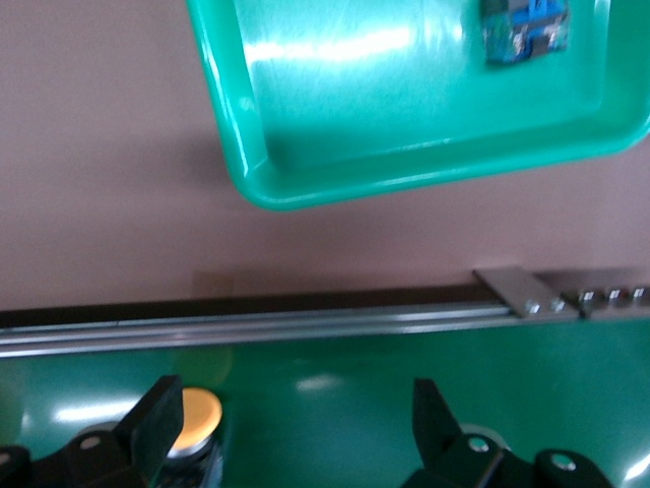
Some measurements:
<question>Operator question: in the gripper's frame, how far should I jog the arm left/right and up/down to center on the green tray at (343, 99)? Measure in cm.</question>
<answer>right: 2.2 and up: 13.9</answer>
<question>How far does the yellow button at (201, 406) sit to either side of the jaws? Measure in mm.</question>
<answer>left: 61</answer>
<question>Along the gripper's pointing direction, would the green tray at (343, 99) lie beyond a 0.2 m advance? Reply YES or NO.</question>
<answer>NO.</answer>
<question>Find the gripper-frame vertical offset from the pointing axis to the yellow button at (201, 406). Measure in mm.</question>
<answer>down: 39</answer>
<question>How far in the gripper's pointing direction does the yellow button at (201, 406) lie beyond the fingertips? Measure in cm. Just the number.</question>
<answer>5.7</answer>
